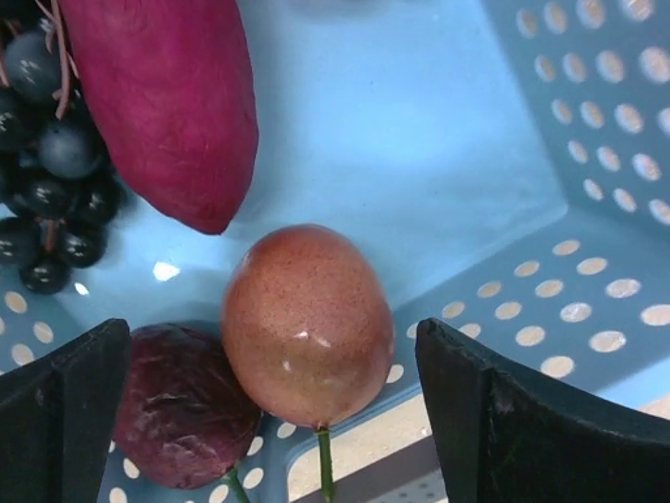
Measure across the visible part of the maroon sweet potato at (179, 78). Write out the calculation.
Actual size ≈ 4.7 cm
Opposite edges: (88, 107), (248, 57)
Size in pixels = sqrt((248 - 88)^2 + (107 - 57)^2) = 168 px
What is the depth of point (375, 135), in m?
0.184
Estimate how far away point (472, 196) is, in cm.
19.3
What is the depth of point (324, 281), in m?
0.145
